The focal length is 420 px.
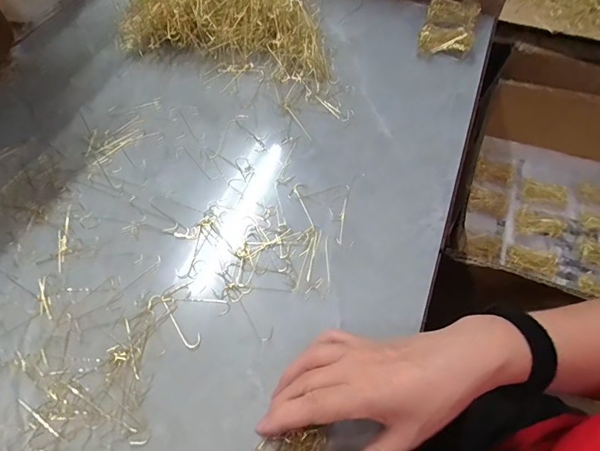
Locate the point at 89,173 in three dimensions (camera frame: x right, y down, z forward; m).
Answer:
(-0.227, -0.055, 0.463)

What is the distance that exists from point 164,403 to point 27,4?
2.090 feet

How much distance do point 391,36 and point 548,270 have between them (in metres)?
0.41

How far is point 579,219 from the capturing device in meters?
0.66

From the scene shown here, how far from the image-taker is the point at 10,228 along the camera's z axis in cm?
42.5

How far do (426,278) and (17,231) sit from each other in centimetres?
39.9

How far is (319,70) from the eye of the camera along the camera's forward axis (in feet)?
1.77

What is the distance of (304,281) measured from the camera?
1.236 ft

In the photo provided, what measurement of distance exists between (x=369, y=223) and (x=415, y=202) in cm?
6.0

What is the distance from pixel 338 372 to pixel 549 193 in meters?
0.58

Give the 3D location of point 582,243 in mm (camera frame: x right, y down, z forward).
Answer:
(443, 28, 631)

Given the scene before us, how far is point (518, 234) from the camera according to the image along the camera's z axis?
2.142ft

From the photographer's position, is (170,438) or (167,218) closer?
(170,438)

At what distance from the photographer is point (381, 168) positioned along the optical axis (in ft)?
1.52

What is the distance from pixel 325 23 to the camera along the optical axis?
623 millimetres

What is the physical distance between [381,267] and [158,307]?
0.20m

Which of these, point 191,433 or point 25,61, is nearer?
point 191,433

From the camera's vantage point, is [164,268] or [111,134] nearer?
[164,268]

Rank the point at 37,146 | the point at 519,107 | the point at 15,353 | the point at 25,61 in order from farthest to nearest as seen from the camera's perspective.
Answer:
the point at 519,107 → the point at 25,61 → the point at 37,146 → the point at 15,353

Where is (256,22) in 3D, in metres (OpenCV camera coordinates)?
(-0.055, -0.261, 0.552)

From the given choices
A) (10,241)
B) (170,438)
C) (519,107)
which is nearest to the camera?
(170,438)

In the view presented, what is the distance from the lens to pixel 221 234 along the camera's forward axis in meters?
0.41

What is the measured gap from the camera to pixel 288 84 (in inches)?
20.98
